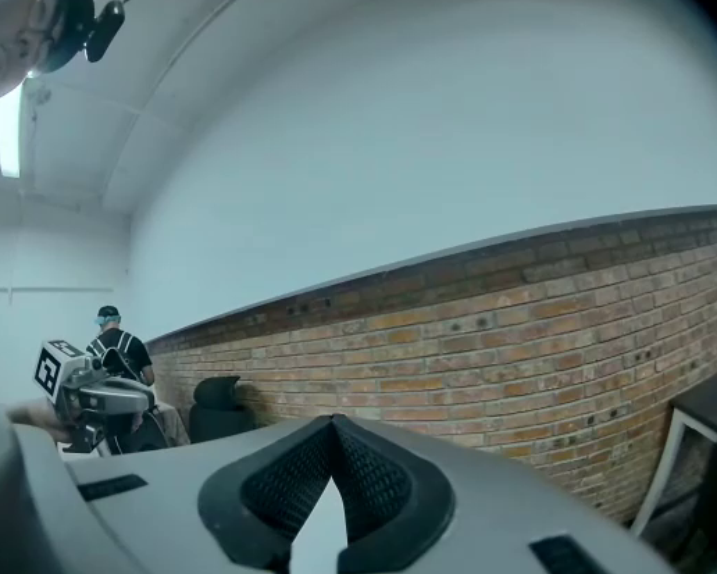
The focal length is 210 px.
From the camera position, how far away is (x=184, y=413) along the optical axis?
130.6 centimetres

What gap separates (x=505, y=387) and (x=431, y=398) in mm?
254

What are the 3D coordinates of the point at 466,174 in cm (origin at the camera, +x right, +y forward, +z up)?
(31.1, 55.7, 32.6)

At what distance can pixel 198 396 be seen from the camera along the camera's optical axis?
33.65 inches

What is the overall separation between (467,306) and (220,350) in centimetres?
133.2

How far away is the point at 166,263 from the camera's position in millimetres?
1204

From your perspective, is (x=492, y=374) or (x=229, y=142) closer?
(x=492, y=374)

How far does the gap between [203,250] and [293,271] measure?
2.245 ft

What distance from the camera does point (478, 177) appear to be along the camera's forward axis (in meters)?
0.54

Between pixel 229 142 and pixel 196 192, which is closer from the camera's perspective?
pixel 229 142

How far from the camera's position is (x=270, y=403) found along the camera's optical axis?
922 millimetres

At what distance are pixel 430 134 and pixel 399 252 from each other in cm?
40.1

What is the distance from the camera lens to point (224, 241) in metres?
0.92

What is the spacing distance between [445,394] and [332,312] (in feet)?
1.71

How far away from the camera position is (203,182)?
105.6 cm

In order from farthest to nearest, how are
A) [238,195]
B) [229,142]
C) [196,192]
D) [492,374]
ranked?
1. [196,192]
2. [229,142]
3. [238,195]
4. [492,374]

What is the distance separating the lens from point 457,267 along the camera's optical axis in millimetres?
683

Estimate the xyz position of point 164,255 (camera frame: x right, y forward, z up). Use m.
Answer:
(-1.458, 1.225, 0.294)

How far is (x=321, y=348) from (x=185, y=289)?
38.30 inches

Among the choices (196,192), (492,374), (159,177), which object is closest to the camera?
(492,374)

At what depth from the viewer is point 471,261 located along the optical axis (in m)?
0.67

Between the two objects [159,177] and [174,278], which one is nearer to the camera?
[174,278]

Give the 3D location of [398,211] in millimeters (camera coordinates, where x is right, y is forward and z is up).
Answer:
(119, 622, 224)
